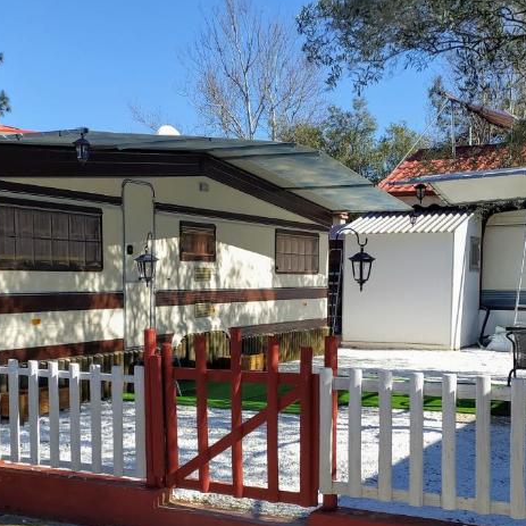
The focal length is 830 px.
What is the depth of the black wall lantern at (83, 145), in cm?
762.5
